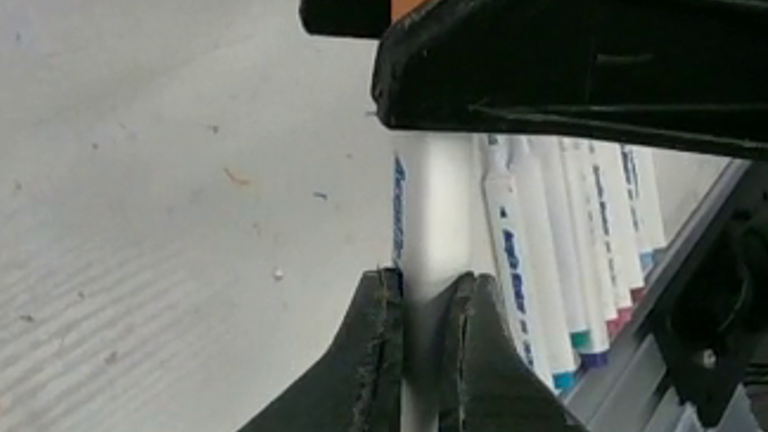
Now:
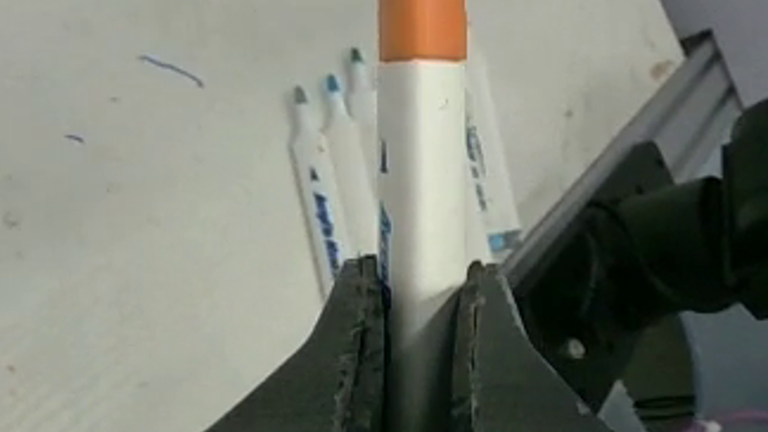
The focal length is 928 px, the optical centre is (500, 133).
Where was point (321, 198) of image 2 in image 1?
[509, 234]
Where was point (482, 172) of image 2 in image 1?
[636, 194]
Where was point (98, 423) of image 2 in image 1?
out of view
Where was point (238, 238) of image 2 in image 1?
hidden
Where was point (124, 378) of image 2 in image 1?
hidden
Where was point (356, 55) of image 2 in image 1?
hidden
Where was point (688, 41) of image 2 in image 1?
out of view
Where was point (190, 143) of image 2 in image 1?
hidden
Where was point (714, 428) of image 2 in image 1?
out of view
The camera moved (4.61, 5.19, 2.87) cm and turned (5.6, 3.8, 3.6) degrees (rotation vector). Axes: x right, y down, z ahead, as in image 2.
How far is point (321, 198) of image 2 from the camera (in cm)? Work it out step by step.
In image 1: (509, 234)
Lens distortion: small
Corrected for the turn = (509, 234) rotated by (-5.6, -3.8, -3.6) degrees = (456, 328)
Shift in x = 456 - 321 = 135 px
Pixels from centre = 456 - 500 = -44 px
Depth = (focal length * move right - pixels from centre * move ahead) / shift = (928 * 4.61 - (-44) * 2.87) / 135 = (4278.08 - (-126.28)) / 135 = 4404.36 / 135 = 32.6 cm
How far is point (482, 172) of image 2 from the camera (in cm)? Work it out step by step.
In image 1: (636, 194)
Lens distortion: small
Corrected for the turn = (636, 194) rotated by (-5.6, -3.8, -3.6) degrees = (581, 278)
Shift in y = 278 - 172 = 106 px
Pixels from centre = 278 - 133 = 145 px
Depth = (focal length * move down - pixels from centre * move ahead) / shift = (928 * 5.19 - 145 * 2.87) / 106 = (4816.32 - 416.15) / 106 = 4400.17 / 106 = 41.5 cm
